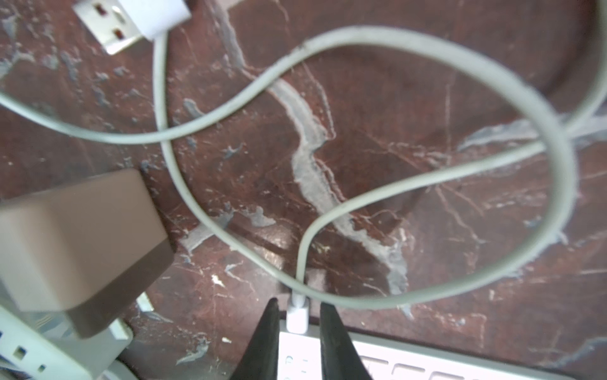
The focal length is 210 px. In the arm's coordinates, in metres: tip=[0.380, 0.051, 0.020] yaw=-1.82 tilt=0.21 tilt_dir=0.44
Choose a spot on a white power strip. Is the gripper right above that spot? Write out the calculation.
White power strip: pixel (393, 360)
Going straight down, the gripper lands at: (300, 302)
Offset right in the image ≈ 0.045 m
Offset up in the image ≈ -0.028 m
Image right, in the arm's axes = (cos(yaw), sin(yaw)) = (cos(-1.82), sin(-1.82)) = (-0.247, -0.969)
Image up, in the arm's axes = (-sin(yaw), cos(yaw)) = (0.969, -0.247)
Move = offset right × image right + offset up × image up = 0.045 × (-0.247, -0.969) + (-0.028) × (0.969, -0.247) = (-0.038, -0.037) m
New position = tip + move = (0.380, 0.051) + (-0.038, -0.037) = (0.342, 0.014) m
Distance to move = √((-0.038)² + (-0.037)²) = 0.053 m
Lined up (within 0.02 m)? 0.053 ≥ 0.02, so no
